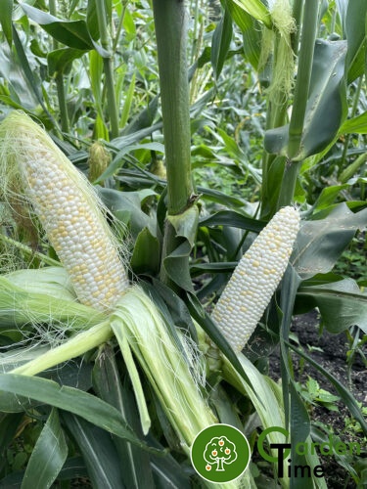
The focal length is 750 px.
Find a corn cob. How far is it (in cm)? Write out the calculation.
Position in the image: (256, 279)
Endpoints: (227, 339), (292, 207)
Span in pixels = √((292 - 227)² + (339 - 207)²) = 147 px
Physical span ≈ 15.3 cm
Distance = focal length · physical span / span in pixels = 750 · 15.3 / 147 = 78.1 cm
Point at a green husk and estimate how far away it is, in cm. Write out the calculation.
Position in the image: (163, 365)
Endpoints: (126, 292), (201, 429)
Span in pixels = √((201 - 126)² + (429 - 292)²) = 156 px
Physical span ≈ 15.0 cm
Distance = focal length · physical span / span in pixels = 750 · 15.0 / 156 = 72.1 cm
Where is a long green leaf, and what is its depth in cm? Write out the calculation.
Position in the image: (318, 104)
Endpoints: (295, 160), (345, 41)
Span in pixels = √((345 - 295)² + (160 - 41)²) = 129 px
Physical span ≈ 14.3 cm
Distance = focal length · physical span / span in pixels = 750 · 14.3 / 129 = 83.1 cm
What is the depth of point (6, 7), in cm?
87.4
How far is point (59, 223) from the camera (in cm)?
74.3
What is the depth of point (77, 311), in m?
0.76
